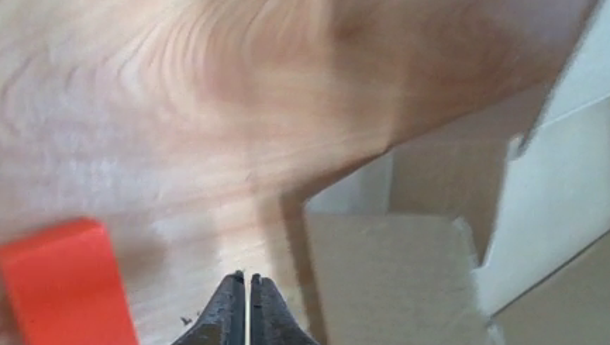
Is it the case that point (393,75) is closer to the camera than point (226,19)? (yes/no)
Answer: no
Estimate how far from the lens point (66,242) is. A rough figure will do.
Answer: 13 cm
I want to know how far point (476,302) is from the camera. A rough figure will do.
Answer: 17 cm
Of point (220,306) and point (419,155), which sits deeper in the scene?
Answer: point (419,155)
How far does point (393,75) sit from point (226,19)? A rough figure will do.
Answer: 7 cm
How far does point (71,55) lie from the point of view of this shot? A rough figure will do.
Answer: 14 cm
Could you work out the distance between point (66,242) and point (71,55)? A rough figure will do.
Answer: 5 cm
